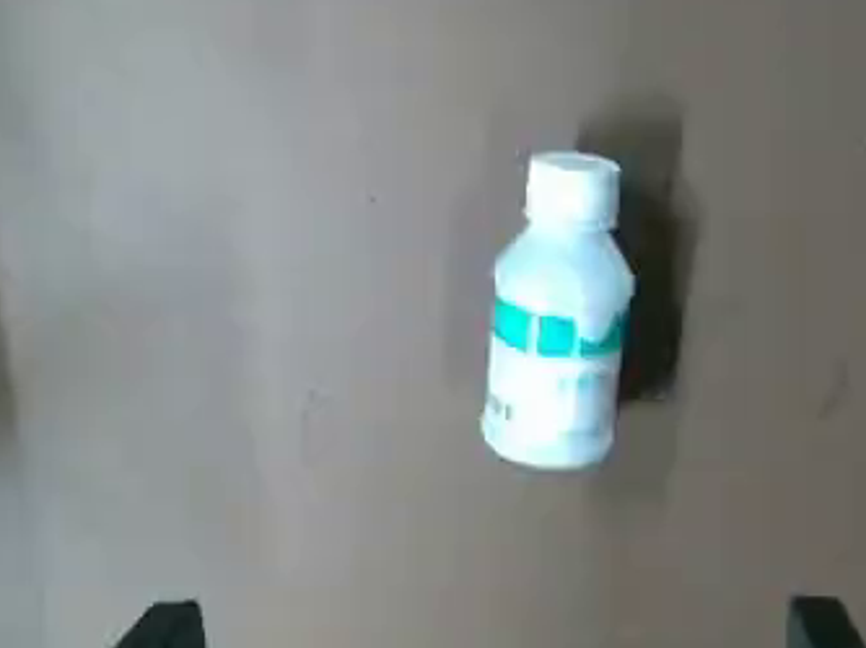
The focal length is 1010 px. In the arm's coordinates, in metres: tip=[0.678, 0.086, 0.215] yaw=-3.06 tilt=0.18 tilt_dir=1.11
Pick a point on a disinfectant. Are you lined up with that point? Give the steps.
Disinfectant: pixel (553, 346)
Spot straight below the gripper: (586, 288)
Offset right in the image ≈ -0.011 m
Offset up in the image ≈ -0.018 m
Image right, in the arm's axes = (cos(yaw), sin(yaw)) = (cos(-3.06), sin(-3.06)) = (-0.997, -0.082)
Image up, in the arm's axes = (-sin(yaw), cos(yaw)) = (0.082, -0.997)
Move = offset right · image right + offset up · image up = -0.011 · (-0.997, -0.082) + (-0.018) · (0.082, -0.997) = (0.009, 0.019) m
New position = tip + move = (0.678, 0.086) + (0.009, 0.019) = (0.687, 0.105) m
Distance to move = √(0.009² + 0.019²) = 0.021 m
Lined up (within 0.02 m)? 0.021 ≥ 0.02, so no
